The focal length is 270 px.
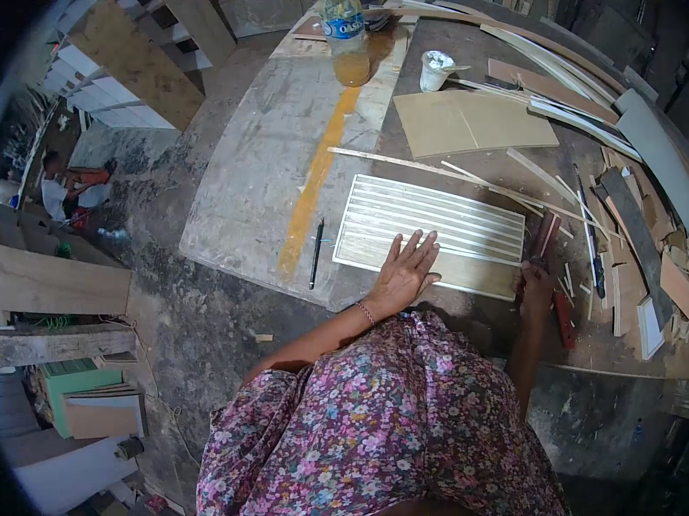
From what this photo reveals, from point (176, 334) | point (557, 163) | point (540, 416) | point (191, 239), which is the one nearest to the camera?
point (557, 163)

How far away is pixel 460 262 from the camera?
0.435 m

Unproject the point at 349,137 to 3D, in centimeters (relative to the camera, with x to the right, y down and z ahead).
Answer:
(0.8, -27.6, 56.1)

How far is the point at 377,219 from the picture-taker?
0.463 m

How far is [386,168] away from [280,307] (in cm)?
112.9

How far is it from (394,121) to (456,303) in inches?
15.25

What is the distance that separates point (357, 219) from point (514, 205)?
1.017ft

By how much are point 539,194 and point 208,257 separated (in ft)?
2.478

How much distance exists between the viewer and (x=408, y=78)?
0.506 metres

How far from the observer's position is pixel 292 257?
542 mm

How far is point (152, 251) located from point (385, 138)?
198.6cm

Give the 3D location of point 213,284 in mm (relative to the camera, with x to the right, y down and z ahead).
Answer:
(-823, 158, 1514)

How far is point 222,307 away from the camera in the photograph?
148.8cm

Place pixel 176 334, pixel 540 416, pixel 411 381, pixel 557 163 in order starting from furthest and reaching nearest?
pixel 176 334 → pixel 540 416 → pixel 557 163 → pixel 411 381

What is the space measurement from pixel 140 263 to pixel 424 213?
7.346ft

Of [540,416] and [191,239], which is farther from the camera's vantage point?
[540,416]

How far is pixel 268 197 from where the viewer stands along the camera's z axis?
1.882ft

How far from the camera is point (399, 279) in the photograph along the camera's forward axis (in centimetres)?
39.3

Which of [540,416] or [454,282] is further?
[540,416]

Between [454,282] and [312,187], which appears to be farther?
[312,187]

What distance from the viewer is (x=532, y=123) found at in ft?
1.444

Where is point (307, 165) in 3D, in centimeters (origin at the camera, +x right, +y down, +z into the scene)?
(-8.5, -20.8, 56.6)

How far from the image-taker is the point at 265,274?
54.6 cm
